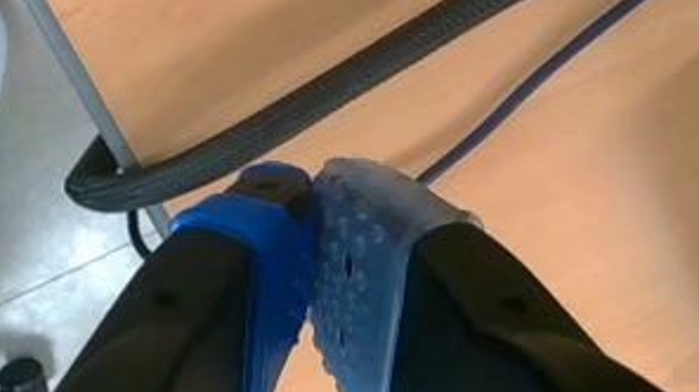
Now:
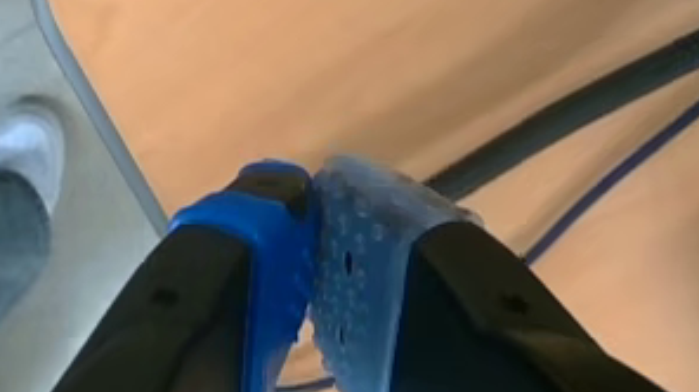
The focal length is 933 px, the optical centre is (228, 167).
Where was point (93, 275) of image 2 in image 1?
[37, 174]
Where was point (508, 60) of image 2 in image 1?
out of view
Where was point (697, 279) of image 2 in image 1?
[653, 160]
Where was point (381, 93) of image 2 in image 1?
out of view
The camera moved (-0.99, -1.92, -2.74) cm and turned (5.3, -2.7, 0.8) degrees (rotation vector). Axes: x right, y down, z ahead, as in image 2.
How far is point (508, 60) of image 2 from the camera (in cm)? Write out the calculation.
In image 1: out of view, so can't triangulate
Depth by eye ≈ 36.8 cm
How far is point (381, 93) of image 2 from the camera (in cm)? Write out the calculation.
In image 1: out of view, so can't triangulate
Depth by eye ≈ 37.3 cm
